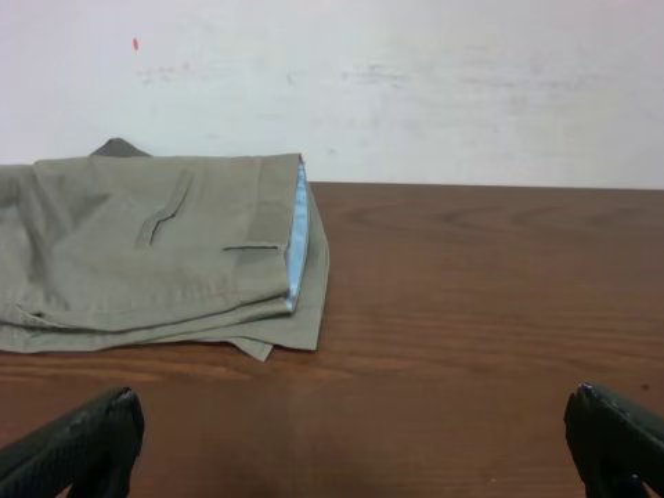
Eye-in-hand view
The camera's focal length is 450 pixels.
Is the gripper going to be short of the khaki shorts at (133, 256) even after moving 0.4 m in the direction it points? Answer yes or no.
No.

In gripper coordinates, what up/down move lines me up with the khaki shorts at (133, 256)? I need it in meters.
0.081 down

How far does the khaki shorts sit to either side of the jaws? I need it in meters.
0.168 left

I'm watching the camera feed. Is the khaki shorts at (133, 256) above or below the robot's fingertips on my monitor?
Above.

